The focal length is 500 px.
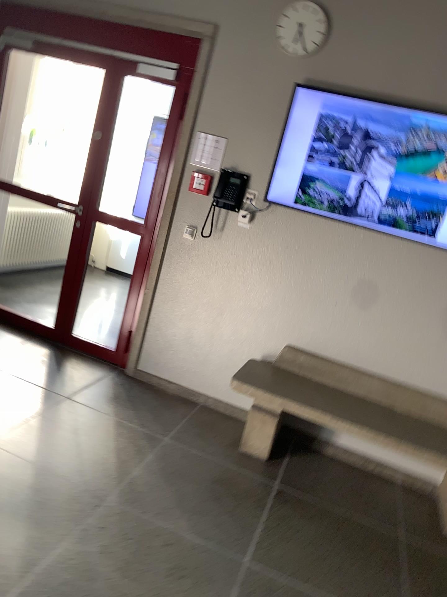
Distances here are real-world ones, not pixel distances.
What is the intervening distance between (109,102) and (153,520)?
274 centimetres

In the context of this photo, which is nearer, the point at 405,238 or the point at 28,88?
the point at 405,238

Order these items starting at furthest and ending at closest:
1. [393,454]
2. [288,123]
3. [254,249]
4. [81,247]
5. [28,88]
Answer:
[28,88], [81,247], [254,249], [288,123], [393,454]

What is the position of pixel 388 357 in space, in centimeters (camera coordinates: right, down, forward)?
(104, 38, 315)

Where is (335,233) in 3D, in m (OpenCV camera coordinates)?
(0.70, -0.40, 3.14)

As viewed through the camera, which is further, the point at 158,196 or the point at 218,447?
the point at 158,196

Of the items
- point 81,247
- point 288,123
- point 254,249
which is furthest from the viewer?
point 81,247

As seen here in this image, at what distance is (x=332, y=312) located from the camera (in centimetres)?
322

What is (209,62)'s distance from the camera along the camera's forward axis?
324 centimetres

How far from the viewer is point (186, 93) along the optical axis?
10.9 ft

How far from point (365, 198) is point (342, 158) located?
0.28 metres

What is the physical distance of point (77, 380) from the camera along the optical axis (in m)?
3.39

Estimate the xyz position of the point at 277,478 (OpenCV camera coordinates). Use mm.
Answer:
(305, 1051, 2893)

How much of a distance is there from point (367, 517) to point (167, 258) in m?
2.04

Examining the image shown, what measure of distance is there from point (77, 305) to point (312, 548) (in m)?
2.64

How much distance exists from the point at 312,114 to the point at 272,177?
0.44 m

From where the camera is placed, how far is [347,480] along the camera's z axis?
3076 millimetres

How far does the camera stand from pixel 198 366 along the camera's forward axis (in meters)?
3.54

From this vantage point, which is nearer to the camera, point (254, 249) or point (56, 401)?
point (56, 401)

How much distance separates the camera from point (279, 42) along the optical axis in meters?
3.09

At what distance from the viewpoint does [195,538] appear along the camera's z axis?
2.21 metres

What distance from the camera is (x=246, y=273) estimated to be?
335cm

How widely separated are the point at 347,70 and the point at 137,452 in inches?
100
